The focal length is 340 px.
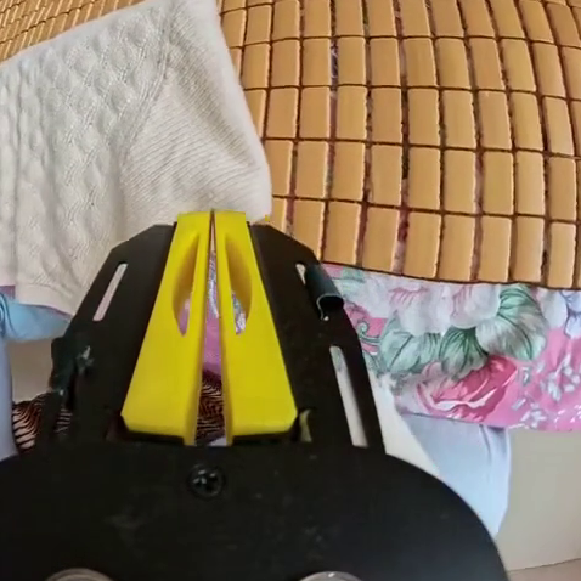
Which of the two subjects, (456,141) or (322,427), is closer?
(322,427)

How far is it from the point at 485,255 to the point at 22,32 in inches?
25.29

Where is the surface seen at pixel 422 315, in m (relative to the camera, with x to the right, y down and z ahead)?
(0.089, 0.019, 0.228)

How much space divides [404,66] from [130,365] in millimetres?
248

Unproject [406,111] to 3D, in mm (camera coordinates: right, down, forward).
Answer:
(85, -117, 211)

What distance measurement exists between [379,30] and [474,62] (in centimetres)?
7.4

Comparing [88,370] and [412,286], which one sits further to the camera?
[412,286]

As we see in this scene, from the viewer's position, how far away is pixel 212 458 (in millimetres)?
53

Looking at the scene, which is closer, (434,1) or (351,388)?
(351,388)

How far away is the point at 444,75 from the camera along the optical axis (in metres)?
0.20

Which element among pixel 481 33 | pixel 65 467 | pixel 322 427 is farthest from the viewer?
pixel 481 33

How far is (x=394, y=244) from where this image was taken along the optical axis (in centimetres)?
22.4

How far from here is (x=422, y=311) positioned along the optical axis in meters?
0.23

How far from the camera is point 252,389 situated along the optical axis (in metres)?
0.07

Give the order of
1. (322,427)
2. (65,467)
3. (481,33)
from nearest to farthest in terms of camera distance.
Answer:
(65,467) < (322,427) < (481,33)

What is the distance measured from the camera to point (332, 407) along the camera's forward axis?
70mm

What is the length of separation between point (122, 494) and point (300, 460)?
0.095 feet

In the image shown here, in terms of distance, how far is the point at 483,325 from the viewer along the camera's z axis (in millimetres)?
218

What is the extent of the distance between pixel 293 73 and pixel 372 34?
68mm

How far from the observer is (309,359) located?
77 millimetres

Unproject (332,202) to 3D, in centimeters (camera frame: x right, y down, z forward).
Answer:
(3.0, -5.9, 23.0)

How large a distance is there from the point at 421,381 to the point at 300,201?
15.1 cm

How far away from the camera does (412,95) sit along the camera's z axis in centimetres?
20.7
